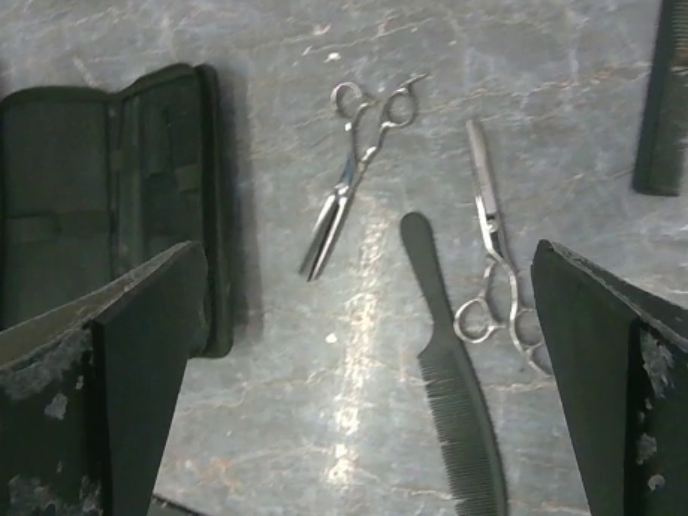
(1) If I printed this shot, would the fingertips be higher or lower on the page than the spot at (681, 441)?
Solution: higher
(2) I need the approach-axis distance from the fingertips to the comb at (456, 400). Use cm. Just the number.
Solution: 5.2
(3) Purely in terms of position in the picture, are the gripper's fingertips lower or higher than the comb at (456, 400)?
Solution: higher
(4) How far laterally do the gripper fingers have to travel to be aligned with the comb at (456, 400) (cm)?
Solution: right 5.5
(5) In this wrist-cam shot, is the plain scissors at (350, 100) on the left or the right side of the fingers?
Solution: left
